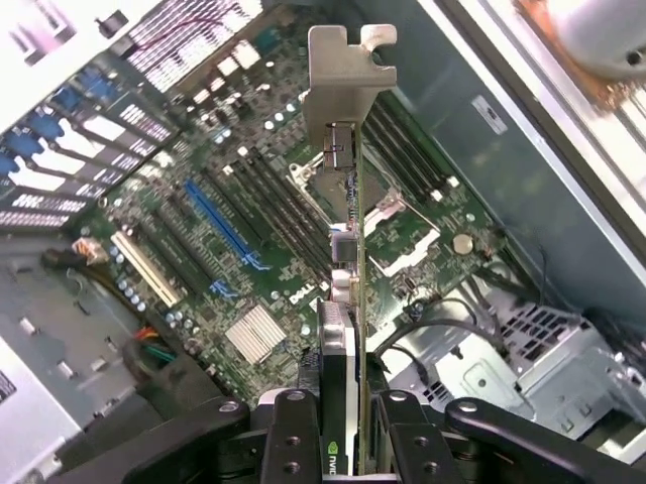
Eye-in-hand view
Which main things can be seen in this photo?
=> A gripper holding a graphics card, a green motherboard with slots, cables, and a metal computer case are in view.
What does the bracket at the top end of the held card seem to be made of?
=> Silvery metal
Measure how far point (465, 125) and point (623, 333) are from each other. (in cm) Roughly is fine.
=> 21
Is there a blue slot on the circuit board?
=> Yes, there is.
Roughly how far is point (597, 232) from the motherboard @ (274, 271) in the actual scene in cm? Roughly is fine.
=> 26
